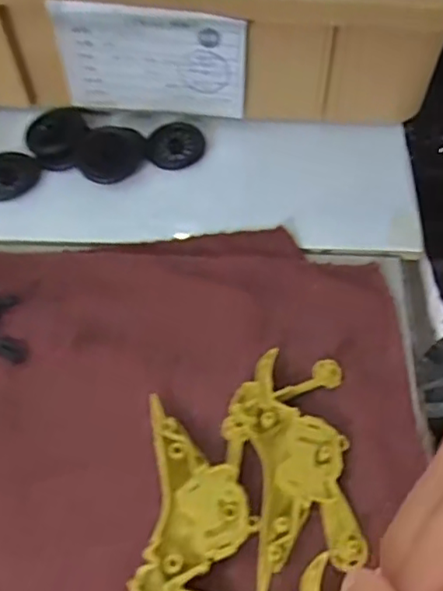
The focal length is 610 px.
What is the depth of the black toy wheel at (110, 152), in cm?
38.3
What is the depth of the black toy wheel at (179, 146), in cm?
40.0
